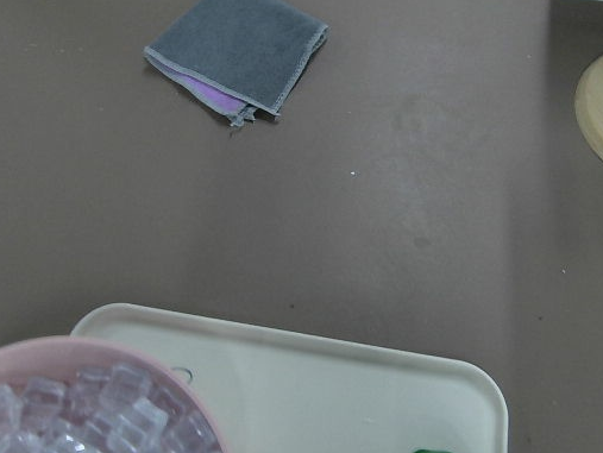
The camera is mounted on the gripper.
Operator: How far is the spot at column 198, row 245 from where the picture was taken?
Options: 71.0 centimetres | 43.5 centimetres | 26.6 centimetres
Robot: 43.5 centimetres
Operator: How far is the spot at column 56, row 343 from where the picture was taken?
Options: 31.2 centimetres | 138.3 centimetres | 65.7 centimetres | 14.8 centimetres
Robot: 31.2 centimetres
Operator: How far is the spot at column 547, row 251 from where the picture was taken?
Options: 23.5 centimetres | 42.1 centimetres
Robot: 42.1 centimetres
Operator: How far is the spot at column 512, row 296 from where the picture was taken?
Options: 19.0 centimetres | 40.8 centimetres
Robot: 40.8 centimetres
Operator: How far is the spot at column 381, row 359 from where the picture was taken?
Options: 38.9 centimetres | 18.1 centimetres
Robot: 38.9 centimetres
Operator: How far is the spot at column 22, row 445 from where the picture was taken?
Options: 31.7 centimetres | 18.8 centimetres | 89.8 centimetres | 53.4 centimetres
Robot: 31.7 centimetres
